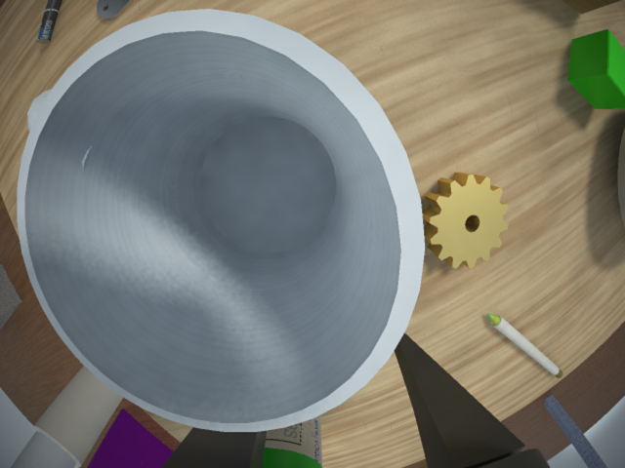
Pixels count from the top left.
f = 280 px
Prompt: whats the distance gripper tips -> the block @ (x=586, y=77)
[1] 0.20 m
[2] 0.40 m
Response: [1] 0.20 m

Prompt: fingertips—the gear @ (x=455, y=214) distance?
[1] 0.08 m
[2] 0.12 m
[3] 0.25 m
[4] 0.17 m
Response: [1] 0.08 m

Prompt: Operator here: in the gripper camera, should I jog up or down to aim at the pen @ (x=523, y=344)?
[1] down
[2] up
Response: [1] down

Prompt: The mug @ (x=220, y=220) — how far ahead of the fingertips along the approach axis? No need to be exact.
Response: 0.01 m.

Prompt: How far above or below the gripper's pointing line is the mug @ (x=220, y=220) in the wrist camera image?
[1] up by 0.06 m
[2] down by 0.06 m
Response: [1] up by 0.06 m

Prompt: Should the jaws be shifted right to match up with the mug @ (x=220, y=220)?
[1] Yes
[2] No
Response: [2] No

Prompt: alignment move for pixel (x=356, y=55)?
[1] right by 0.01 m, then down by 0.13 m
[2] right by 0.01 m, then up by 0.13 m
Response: [2] right by 0.01 m, then up by 0.13 m

